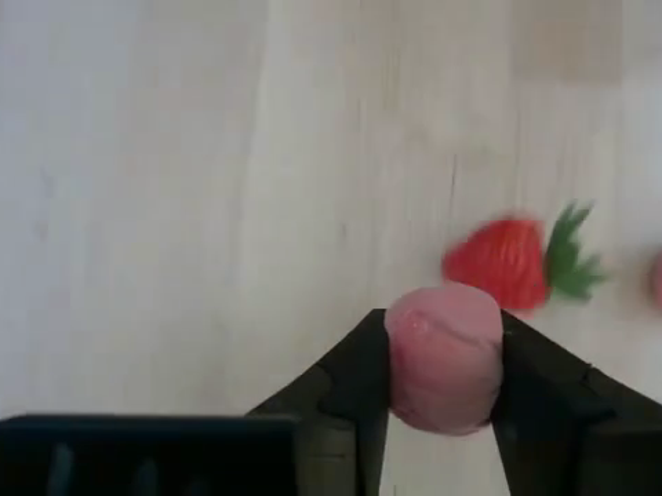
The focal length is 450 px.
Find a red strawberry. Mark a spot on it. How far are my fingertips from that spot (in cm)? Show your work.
Where the fingertips would meet: pixel (424, 331), depth: about 11.0 cm
Red strawberry: pixel (504, 262), depth: about 13.0 cm
Forward = object depth - fingertip depth = 13.0 - 11.0 = 2.0 cm
Right of the fingertips: about 2.5 cm
Down from the fingertips: about -1.6 cm
Distance = sqrt(forward^2 + right^2 + down^2) = sqrt(2.0^2 + 2.5^2 + (-1.6)^2) = 3.6 cm
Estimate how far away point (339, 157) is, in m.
0.155
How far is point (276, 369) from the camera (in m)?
0.139
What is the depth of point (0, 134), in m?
0.143
